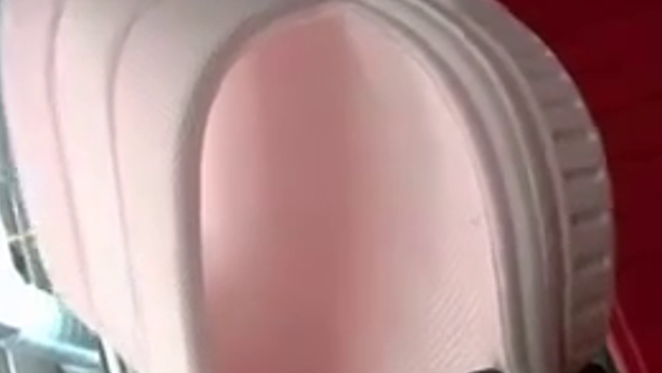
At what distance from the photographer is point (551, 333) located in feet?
0.319

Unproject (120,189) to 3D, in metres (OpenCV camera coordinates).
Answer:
(-0.038, 0.001, 0.160)

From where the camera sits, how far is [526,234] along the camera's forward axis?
0.100m

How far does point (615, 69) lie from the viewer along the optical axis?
51.4 cm

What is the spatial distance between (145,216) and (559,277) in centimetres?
8.3

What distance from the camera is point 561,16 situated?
0.531 metres

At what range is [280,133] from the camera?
0.522 ft

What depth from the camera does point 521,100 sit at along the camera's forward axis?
107 mm

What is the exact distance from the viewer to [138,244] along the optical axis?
160 mm

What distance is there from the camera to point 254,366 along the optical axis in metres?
0.168

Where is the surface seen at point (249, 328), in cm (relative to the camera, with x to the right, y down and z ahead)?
(-1.6, 2.9, 16.9)

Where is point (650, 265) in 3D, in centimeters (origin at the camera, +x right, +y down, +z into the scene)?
(19.0, 4.6, 46.5)

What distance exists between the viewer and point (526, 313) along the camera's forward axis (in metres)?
0.098
